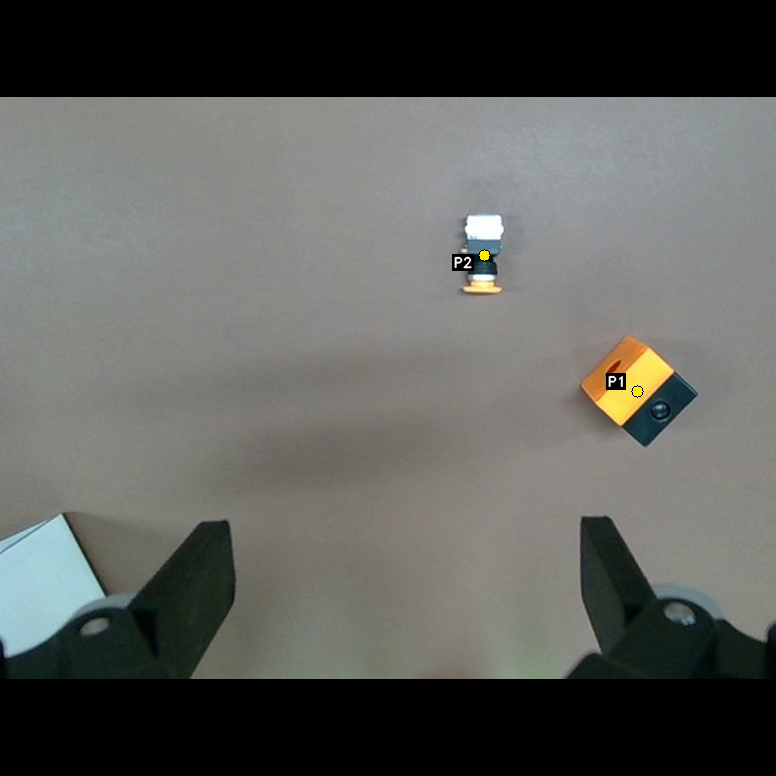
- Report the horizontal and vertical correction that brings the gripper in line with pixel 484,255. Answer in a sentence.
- Before approaching pixel 484,255, the arm must first move 5.3 centimeters to the right and 6.8 centimeters up.
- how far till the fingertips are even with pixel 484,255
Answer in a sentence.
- In the gripper's forward direction, the gap from the tips to pixel 484,255 measures 43.0 centimeters.
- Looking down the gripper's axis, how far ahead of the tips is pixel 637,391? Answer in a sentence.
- Pixel 637,391 lies ahead of the gripper tips, along the gripper axis, by 37.3 centimeters.
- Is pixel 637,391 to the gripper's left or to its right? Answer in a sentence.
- With the gripper as reference, pixel 637,391 sits to the right.
